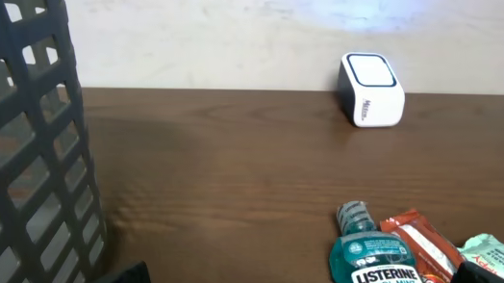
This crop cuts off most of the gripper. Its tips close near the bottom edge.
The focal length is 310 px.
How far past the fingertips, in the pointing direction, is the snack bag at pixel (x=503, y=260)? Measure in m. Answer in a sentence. Along where the gripper points, the separation between its tips and the snack bag at pixel (x=503, y=260) is 0.139 m.
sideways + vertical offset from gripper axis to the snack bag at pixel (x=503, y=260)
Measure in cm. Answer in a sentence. The in-plane displacement from the gripper axis to the snack bag at pixel (x=503, y=260) amounts to 18.0 cm right and 11.9 cm down.
